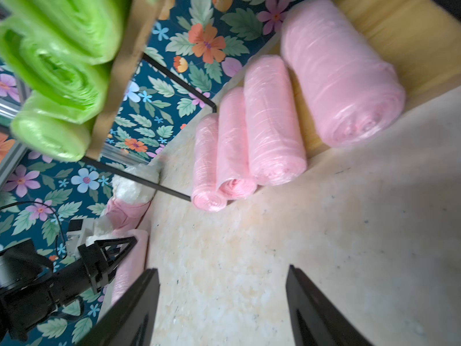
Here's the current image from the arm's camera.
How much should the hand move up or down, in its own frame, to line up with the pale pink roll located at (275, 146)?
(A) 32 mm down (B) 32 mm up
(B)
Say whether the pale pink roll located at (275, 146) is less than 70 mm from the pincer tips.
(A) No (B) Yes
(A)
